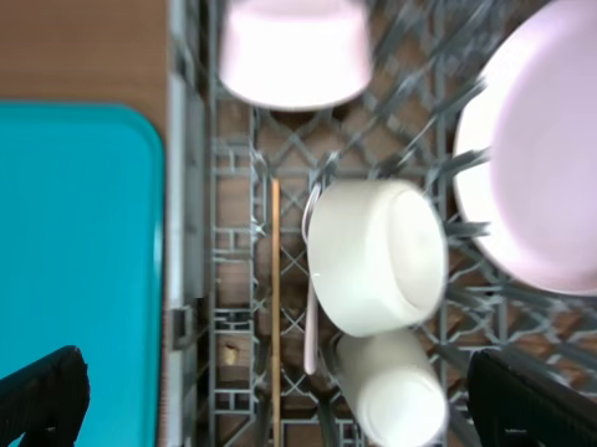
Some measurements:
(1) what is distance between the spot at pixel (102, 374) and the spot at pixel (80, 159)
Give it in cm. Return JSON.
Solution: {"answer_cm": 20.3}
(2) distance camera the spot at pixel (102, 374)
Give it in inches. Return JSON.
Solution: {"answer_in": 14.4}
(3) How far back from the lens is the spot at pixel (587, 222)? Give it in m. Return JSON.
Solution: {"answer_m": 0.259}
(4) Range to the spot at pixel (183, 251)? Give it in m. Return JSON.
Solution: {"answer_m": 0.277}
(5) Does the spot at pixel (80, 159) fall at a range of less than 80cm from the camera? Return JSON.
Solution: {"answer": true}
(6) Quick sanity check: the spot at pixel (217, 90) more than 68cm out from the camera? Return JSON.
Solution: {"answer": false}
